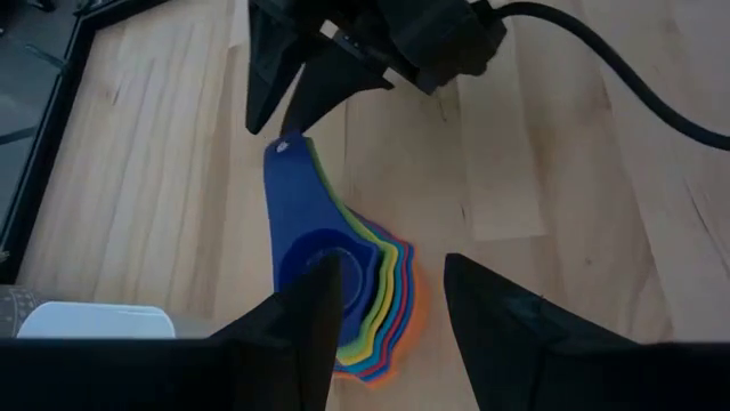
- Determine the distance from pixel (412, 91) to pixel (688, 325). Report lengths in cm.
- 22.0 cm
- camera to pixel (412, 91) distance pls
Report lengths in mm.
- 285 mm
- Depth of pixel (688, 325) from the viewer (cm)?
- 18.2 cm
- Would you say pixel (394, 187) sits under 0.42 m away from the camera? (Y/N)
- Y
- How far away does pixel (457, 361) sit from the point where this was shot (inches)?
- 8.4 in
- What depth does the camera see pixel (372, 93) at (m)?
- 0.298 m
